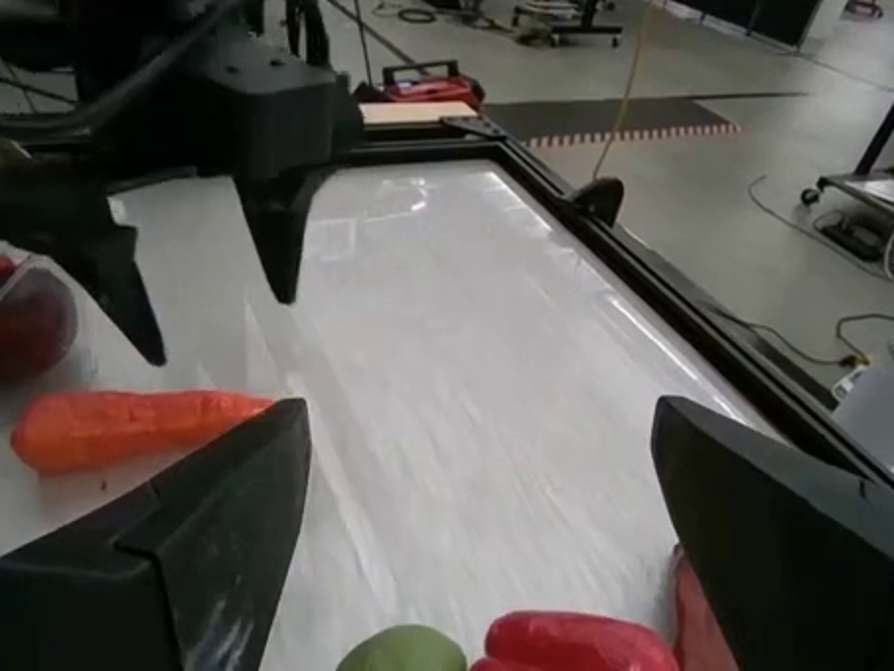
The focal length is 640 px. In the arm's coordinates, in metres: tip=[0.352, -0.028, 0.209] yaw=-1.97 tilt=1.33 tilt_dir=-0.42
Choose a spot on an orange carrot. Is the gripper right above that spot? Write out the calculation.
Orange carrot: pixel (131, 429)
Spot straight below the gripper: below the image
Offset right in the image ≈ -0.146 m
Offset up in the image ≈ 0.160 m
Image right, in the arm's axes = (cos(yaw), sin(yaw)) = (cos(-1.97), sin(-1.97)) = (-0.389, -0.921)
Image up, in the arm's axes = (-sin(yaw), cos(yaw)) = (0.921, -0.389)
Move = offset right × image right + offset up × image up = -0.146 × (-0.389, -0.921) + 0.160 × (0.921, -0.389) = (0.204, 0.072) m
Goal = tip + move = (0.352, -0.028) + (0.204, 0.072) = (0.556, 0.044) m
Distance to move = √(0.204² + 0.072²) = 0.216 m
Lined up (within 0.02 m)? 0.216 ≥ 0.02, so no
